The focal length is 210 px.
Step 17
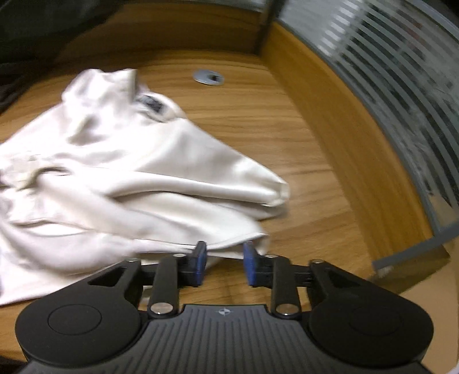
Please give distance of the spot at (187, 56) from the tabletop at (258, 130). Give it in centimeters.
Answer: 27.3 centimetres.
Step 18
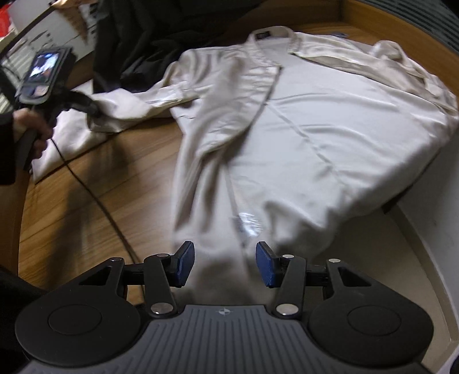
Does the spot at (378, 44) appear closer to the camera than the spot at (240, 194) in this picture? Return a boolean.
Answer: False
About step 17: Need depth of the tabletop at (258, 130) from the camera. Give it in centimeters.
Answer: 33.7 centimetres.
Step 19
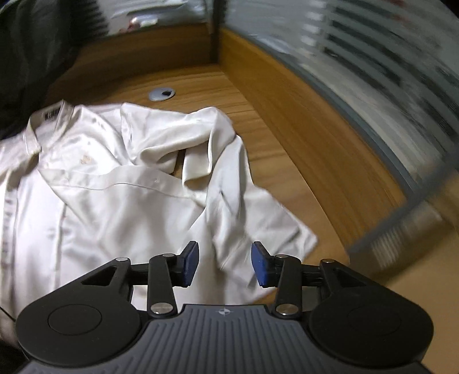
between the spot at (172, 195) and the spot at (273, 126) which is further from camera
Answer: The spot at (273, 126).
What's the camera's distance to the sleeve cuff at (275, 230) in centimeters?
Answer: 22.8 centimetres.
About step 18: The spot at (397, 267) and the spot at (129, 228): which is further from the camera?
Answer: The spot at (397, 267).
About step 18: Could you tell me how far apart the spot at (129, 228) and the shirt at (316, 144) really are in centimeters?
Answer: 29.0 centimetres.
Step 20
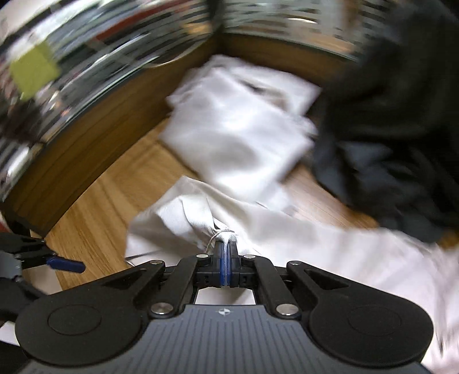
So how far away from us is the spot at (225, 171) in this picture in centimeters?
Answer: 31.8 centimetres.
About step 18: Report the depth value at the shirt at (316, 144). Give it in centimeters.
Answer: 29.3 centimetres.
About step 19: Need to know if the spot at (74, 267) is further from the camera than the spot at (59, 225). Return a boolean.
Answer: False
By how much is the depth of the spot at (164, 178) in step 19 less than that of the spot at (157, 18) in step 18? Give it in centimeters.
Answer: 12.0 centimetres.
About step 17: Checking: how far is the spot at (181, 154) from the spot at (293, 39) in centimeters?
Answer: 35.9 centimetres.
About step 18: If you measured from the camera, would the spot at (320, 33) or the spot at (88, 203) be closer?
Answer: The spot at (88, 203).
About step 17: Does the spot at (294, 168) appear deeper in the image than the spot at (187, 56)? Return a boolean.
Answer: False
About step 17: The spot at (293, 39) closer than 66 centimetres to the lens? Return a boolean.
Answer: True
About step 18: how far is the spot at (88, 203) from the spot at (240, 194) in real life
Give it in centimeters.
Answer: 24.7 centimetres.
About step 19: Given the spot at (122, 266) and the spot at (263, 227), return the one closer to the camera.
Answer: The spot at (122, 266).
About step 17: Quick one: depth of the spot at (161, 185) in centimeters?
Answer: 20.7 centimetres.
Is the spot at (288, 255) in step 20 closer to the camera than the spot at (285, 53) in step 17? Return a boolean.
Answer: True
